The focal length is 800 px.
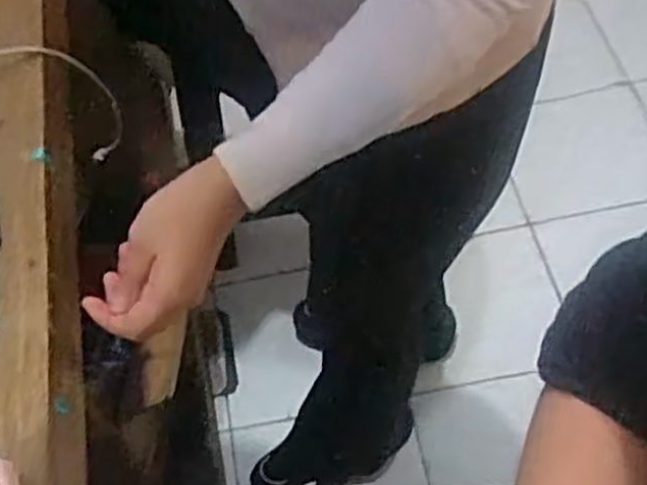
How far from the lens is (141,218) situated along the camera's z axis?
491 millimetres

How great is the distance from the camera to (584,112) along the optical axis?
61.39 inches

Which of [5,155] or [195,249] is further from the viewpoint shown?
[5,155]

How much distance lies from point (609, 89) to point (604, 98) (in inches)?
0.75

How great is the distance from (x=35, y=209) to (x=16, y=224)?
0.018 metres

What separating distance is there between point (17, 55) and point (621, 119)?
120.8 centimetres

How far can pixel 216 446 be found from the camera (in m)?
1.214

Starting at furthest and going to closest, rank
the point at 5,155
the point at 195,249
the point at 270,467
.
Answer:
the point at 270,467 > the point at 5,155 > the point at 195,249

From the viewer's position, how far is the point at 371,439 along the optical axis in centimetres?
115.4

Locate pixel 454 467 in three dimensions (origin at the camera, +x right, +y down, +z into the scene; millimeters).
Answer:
(189, 325, 1133)

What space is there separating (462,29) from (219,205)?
0.555ft

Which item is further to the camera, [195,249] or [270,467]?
[270,467]

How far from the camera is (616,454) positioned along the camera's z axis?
1.271 ft

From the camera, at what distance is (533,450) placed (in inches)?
16.49

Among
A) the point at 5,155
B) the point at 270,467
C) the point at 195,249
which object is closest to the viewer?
the point at 195,249

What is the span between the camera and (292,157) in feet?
1.632

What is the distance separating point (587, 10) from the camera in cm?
163.9

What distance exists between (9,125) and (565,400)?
1.464 ft

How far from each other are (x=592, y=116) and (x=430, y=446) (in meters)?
0.749

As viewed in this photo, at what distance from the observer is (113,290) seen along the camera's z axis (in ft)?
1.670

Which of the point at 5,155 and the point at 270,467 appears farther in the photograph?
the point at 270,467

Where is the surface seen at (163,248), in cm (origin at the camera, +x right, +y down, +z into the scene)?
(-9.4, 0.5, 46.8)

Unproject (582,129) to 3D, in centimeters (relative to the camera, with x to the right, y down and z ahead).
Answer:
(48.2, -20.2, 157.0)
